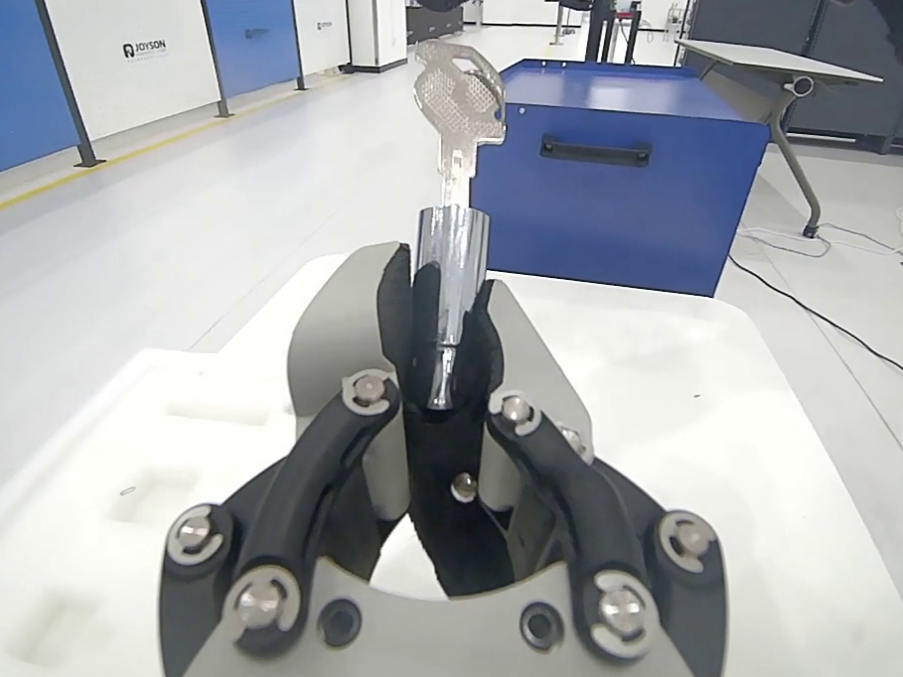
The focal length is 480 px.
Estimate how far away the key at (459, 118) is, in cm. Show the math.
Real size ≈ 4.2 cm
Edge pixels: (459, 45), (459, 204)
Size in the image = 204 - 45 = 159 px
Distance from the camera = focal length × real size / size in the image = 480 × 4.2 / 159 = 12.7 cm
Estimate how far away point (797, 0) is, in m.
3.177
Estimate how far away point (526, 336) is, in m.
0.104
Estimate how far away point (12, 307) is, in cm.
163.8
